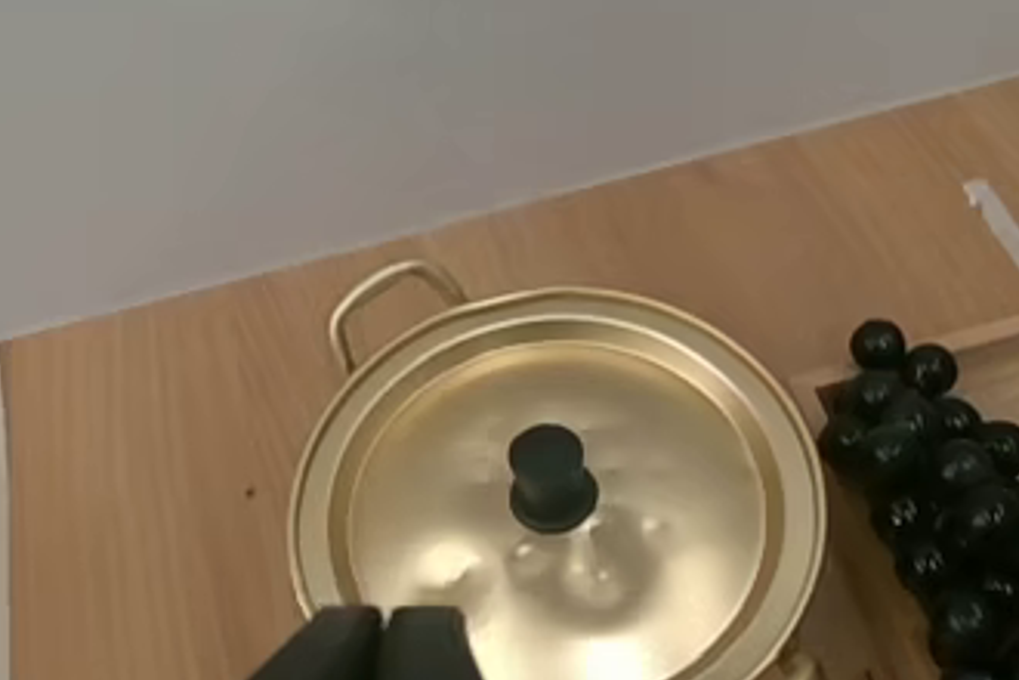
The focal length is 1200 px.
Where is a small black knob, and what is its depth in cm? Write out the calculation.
Location: (551, 471)
Edges: (550, 424), (556, 532)
Size in the image = √((556 - 550)² + (532 - 424)²) = 108 px
Actual size ≈ 3.3 cm
Depth = focal length · actual size / size in the image = 1200 · 3.3 / 108 = 36.7 cm
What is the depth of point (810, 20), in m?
0.529
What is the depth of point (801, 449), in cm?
36.9
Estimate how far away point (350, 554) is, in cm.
36.9
